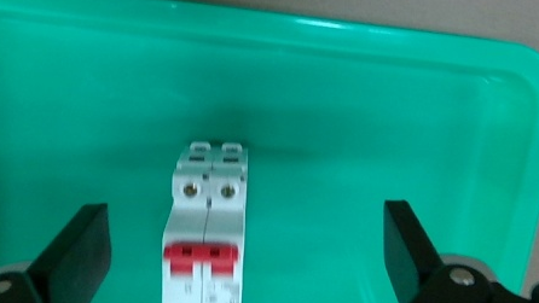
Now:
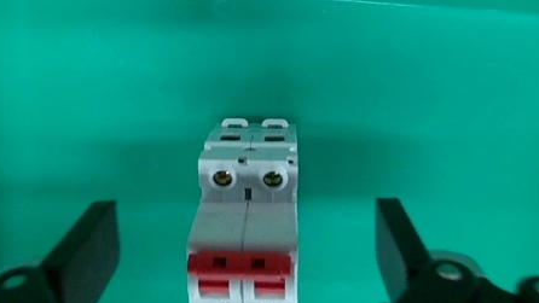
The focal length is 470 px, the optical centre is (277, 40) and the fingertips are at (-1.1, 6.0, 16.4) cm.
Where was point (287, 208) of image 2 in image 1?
[237, 212]
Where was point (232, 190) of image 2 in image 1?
[197, 198]
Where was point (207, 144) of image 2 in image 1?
[179, 163]
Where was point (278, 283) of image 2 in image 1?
[229, 267]
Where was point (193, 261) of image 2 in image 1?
[168, 251]
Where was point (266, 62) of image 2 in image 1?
[227, 98]
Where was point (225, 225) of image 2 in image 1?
[191, 223]
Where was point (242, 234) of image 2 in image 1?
[204, 231]
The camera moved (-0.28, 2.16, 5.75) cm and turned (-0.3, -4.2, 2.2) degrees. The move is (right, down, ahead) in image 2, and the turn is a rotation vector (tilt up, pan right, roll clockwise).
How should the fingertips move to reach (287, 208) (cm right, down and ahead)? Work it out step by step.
Same point in image 1: (237, 212)
Lens distortion: small
Corrected for the turn = (237, 212) rotated by (0.3, 4.2, -2.2) degrees = (278, 209)
Parallax in x = 278 - 287 = -9 px, too small to triangulate
Estimated depth: about 16.5 cm
Right of the camera = (x - centre x) * depth / focal length = (287 - 277) * 16.5 / 470 = 0.4 cm
Down from the camera = (y - centre y) * depth / focal length = (208 - 40) * 16.5 / 470 = 5.9 cm
From the fingertips = (right, down, depth) - fingertips = (0.4, 5.9, 16.5) - (-1.1, 6.0, 16.4) = (1.5, -0.1, 0.1) cm
Between the fingers? yes
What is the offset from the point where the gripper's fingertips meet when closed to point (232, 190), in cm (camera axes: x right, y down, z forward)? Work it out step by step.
Same point in image 1: (197, 198)
Lens distortion: small
Corrected for the turn = (197, 198) rotated by (0.3, 4.2, -2.2) degrees = (238, 196)
Parallax in x = 238 - 232 = 6 px, too small to triangulate
Estimated depth: about 16.4 cm
Right of the camera = (x - centre x) * depth / focal length = (232 - 277) * 16.4 / 470 = -1.6 cm
Down from the camera = (y - centre y) * depth / focal length = (190 - 40) * 16.4 / 470 = 5.2 cm
From the fingertips = (right, down, depth) - fingertips = (-1.6, 5.2, 16.4) - (-1.1, 6.0, 16.4) = (-0.5, -0.8, 0.0) cm
Between the fingers? yes
